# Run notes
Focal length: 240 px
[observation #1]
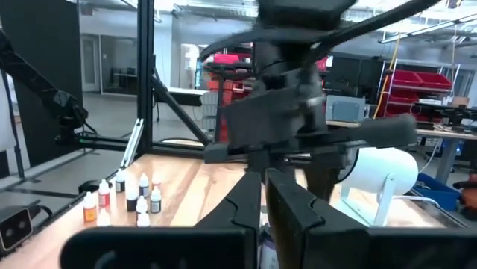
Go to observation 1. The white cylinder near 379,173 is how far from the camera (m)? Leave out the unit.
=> 0.41
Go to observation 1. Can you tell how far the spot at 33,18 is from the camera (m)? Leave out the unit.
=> 2.19
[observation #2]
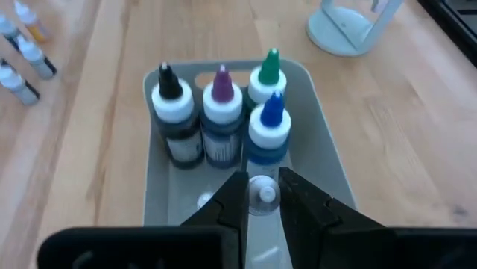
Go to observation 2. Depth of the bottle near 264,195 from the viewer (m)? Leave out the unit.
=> 0.09
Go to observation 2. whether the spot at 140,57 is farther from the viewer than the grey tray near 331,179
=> Yep
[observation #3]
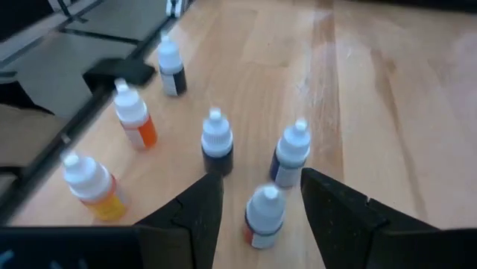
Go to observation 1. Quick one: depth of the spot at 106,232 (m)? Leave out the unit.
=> 0.03
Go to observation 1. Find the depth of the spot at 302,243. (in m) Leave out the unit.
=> 0.06
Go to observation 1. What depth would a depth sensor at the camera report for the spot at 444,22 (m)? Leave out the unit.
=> 4.30
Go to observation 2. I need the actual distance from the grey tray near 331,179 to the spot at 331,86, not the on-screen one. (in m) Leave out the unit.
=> 0.17
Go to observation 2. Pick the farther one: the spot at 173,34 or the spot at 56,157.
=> spot at 173,34
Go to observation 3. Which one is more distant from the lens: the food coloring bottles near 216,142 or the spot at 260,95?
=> spot at 260,95
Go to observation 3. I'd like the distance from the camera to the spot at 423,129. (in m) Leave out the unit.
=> 0.19
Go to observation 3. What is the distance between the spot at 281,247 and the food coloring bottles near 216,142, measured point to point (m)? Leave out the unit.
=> 0.07
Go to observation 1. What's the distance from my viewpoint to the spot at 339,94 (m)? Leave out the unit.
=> 2.32
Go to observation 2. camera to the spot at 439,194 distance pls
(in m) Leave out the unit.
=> 0.24
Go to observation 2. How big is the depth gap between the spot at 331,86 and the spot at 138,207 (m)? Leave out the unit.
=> 0.09
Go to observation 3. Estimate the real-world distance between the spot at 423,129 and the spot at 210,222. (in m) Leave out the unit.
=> 0.19
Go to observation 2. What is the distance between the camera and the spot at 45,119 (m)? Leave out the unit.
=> 0.26
